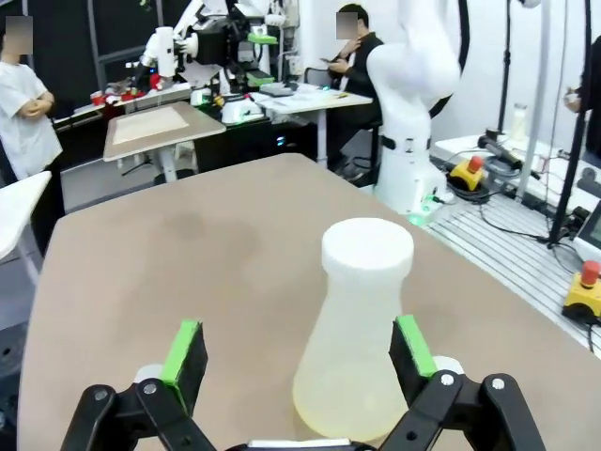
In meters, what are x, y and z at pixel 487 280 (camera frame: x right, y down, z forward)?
(0.246, 0.063, 0.393)

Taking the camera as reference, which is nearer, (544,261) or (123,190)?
(544,261)

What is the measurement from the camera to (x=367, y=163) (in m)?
2.803

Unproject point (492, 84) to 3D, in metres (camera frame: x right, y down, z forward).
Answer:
(1.460, -1.115, 2.102)

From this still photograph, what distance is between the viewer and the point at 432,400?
8.4cm

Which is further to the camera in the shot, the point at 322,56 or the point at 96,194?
the point at 322,56

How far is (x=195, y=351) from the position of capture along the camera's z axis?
12.3 centimetres

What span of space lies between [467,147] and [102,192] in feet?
10.733

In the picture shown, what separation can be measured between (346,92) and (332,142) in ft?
1.194

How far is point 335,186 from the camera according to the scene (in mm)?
646

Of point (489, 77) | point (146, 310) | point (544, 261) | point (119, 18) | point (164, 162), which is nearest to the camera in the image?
point (146, 310)

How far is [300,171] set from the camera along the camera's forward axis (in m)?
0.723

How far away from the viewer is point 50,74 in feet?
9.520

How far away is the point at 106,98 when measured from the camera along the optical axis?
9.942 ft

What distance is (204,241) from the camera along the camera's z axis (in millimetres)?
511

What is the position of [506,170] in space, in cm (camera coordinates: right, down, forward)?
(62.7, -18.6, 88.3)

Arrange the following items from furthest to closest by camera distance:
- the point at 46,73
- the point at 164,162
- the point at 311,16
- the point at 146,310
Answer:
the point at 311,16
the point at 46,73
the point at 164,162
the point at 146,310

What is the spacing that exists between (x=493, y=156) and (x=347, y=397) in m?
0.991

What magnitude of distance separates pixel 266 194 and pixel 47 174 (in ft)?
2.839

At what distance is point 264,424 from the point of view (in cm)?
25.7

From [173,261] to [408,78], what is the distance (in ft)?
1.825

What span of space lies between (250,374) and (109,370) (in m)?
0.156
